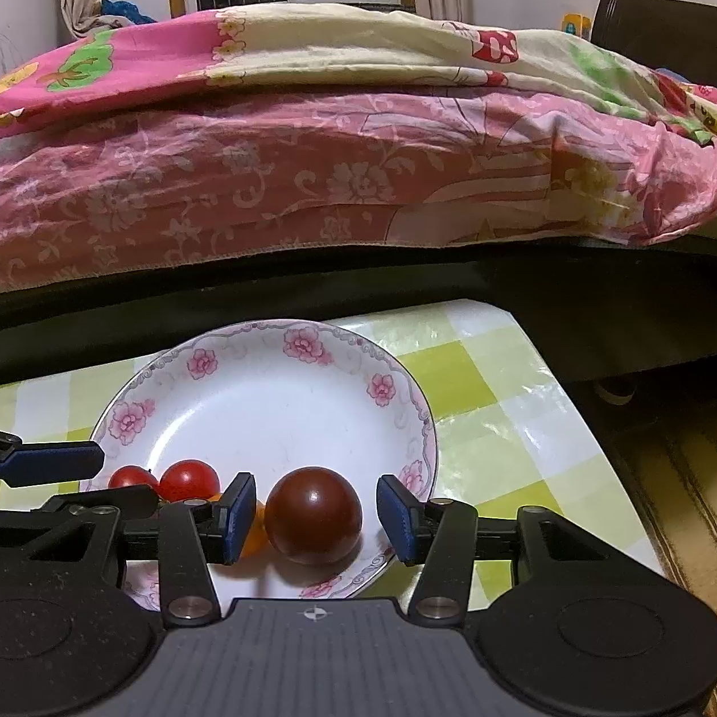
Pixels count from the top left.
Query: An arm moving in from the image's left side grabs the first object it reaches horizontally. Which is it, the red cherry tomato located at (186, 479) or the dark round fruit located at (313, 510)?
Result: The red cherry tomato
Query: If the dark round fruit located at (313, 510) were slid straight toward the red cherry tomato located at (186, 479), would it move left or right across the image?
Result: Left
